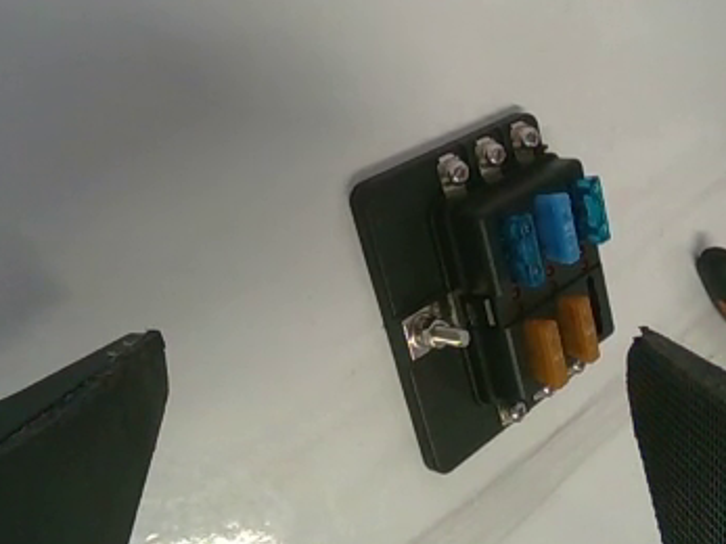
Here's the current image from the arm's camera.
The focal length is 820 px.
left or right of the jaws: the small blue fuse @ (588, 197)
Right for the small blue fuse @ (588, 197).

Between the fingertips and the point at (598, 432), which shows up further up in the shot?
In the shot, the fingertips appear further up.

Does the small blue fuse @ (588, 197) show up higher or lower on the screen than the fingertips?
The small blue fuse @ (588, 197) is higher in the image.

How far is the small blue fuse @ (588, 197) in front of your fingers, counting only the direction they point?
0.073 m.

